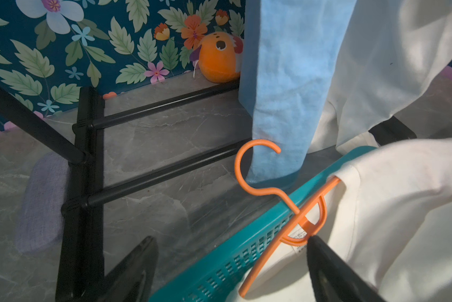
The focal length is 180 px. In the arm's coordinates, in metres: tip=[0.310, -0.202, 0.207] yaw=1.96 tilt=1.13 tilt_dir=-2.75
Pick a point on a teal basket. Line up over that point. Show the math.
Teal basket: pixel (236, 248)
Going straight down, the gripper lands at: (235, 266)
Offset right in the image ≈ 0.002 m
Offset up in the image ≈ 0.012 m
Image right, in the arm's axes = (cos(yaw), sin(yaw)) = (cos(1.96), sin(1.96)) = (-0.379, 0.925)
Image up, in the arm's axes = (-sin(yaw), cos(yaw)) = (-0.925, -0.379)
Move = offset right × image right + offset up × image up = 0.002 × (-0.379, 0.925) + 0.012 × (-0.925, -0.379) = (-0.012, -0.003) m
New position = tip + move = (0.310, -0.202) + (-0.012, -0.003) = (0.298, -0.205) m
Length of the move = √((-0.012)² + (-0.003)²) = 0.012 m
Lined up before the move (within 0.02 m)? 0.012 < 0.02, so yes
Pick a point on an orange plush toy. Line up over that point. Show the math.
Orange plush toy: pixel (220, 55)
Going straight down, the gripper lands at: (235, 266)
Offset right in the image ≈ -0.032 m
Offset up in the image ≈ 0.359 m
Image right, in the arm's axes = (cos(yaw), sin(yaw)) = (cos(1.96), sin(1.96)) = (-0.379, 0.925)
Image up, in the arm's axes = (-sin(yaw), cos(yaw)) = (-0.925, -0.379)
Move = offset right × image right + offset up × image up = -0.032 × (-0.379, 0.925) + 0.359 × (-0.925, -0.379) = (-0.320, -0.166) m
New position = tip + move = (0.310, -0.202) + (-0.320, -0.166) = (-0.010, -0.368) m
Length of the move = √((-0.320)² + (-0.166)²) = 0.360 m
Lined up before the move (within 0.02 m)? 0.360 ≥ 0.02, so no
